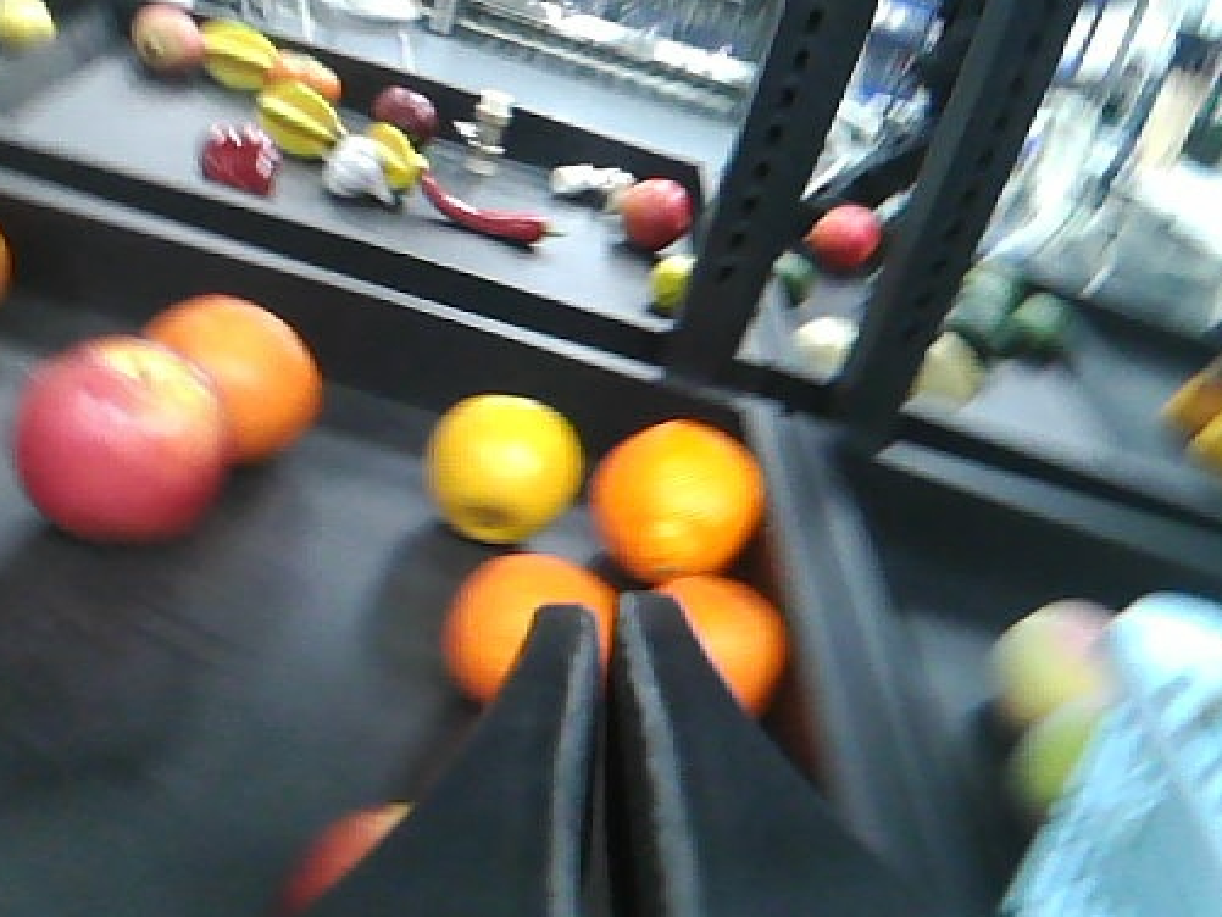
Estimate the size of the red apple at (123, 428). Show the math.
Real size ≈ 10.1 cm
Endpoints: (123, 335), (123, 540)
Size in pixels = 540 − 335 = 205 px
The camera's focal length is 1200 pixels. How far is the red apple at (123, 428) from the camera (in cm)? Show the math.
Depth = focal length × real size ÷ size in pixels = 1200 × 10.1 ÷ 205 = 59.1 cm
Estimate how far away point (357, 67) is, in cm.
153.3
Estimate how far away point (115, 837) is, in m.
0.431
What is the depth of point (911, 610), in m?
0.792
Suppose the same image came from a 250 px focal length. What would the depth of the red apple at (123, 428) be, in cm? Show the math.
Depth = focal length × real size ÷ size in pixels = 250 × 10.1 ÷ 205 = 12.3 cm
